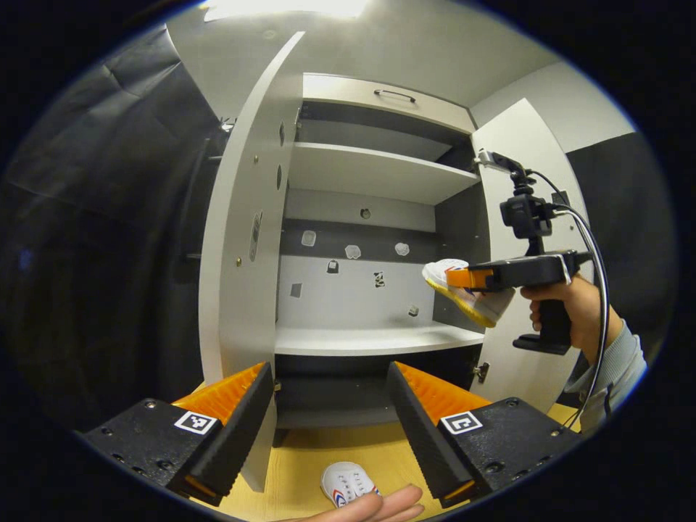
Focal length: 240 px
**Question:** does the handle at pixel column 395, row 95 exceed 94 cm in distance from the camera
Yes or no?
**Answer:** No

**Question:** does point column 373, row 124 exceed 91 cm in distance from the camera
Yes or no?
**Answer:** No

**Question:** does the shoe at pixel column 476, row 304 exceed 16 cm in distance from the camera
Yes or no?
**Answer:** Yes

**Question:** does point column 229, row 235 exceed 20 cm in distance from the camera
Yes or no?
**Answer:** No

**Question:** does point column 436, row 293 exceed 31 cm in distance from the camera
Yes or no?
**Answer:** Yes

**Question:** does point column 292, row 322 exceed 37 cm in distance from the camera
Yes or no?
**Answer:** Yes

